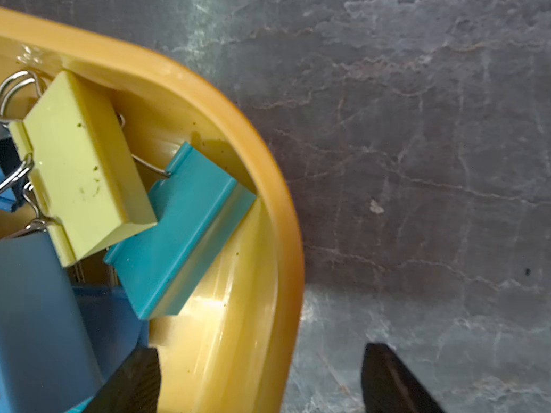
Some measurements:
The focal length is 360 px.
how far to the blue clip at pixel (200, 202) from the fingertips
50 millimeters

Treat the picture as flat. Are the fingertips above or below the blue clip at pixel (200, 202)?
below

